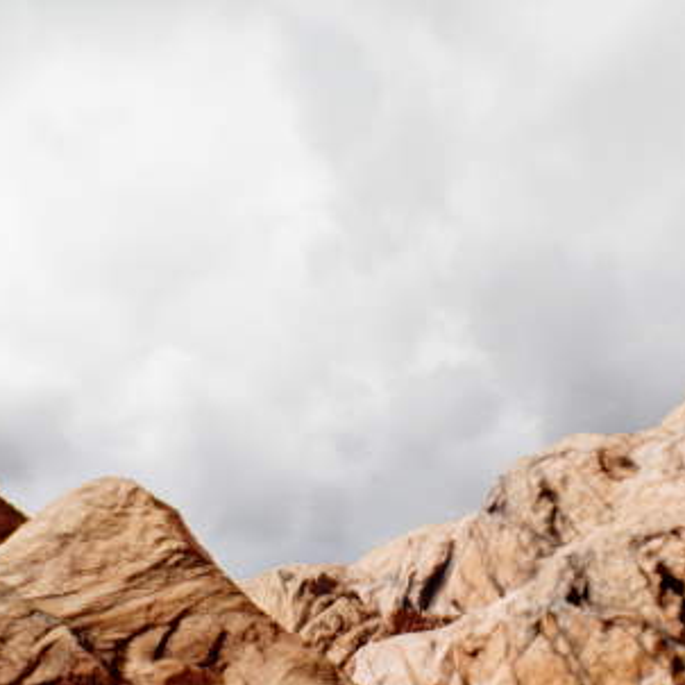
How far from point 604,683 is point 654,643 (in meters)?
3.69

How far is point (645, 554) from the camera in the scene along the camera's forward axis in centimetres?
4230

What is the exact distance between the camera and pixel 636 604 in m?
40.7

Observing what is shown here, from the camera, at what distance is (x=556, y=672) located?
41.6 m

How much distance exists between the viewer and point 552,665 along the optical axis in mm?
41956

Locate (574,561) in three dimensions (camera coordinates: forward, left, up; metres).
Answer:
(45.19, -15.04, -14.38)

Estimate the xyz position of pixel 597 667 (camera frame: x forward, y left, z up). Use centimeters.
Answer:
(4004, -1482, -1908)

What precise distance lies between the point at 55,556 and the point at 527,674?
28.8 meters

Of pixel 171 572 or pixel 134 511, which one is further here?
pixel 134 511

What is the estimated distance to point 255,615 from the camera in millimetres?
29717

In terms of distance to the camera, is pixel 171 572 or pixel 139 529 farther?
pixel 139 529

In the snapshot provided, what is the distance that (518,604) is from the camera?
47.0 m

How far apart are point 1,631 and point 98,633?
10.8 ft

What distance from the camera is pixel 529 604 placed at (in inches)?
1809

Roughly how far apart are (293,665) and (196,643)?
13.1ft

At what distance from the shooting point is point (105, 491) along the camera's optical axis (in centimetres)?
3624

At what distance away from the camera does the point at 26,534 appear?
3386cm

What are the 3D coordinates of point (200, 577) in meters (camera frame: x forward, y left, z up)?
(31.56, 6.21, -10.57)

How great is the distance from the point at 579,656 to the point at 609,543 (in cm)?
719

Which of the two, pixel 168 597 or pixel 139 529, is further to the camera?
pixel 139 529

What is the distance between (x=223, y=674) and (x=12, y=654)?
7.43 m
